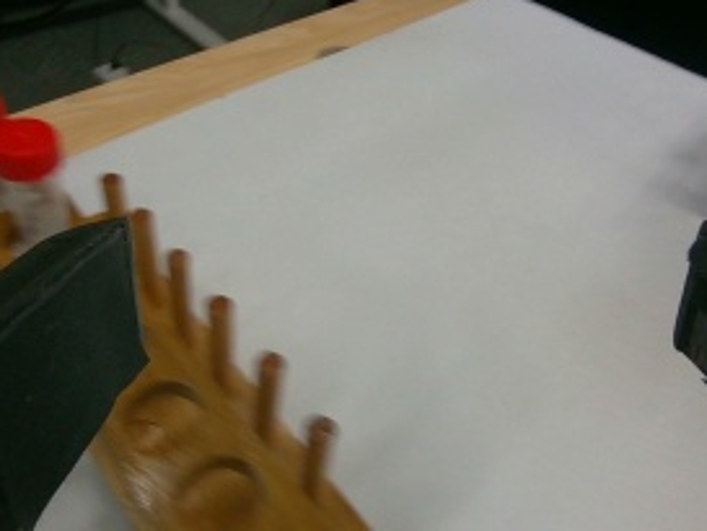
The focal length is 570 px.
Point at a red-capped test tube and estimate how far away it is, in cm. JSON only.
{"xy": [24, 146], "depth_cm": 17.2}
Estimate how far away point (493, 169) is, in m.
0.412
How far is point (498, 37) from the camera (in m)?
0.571
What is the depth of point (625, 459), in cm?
26.2
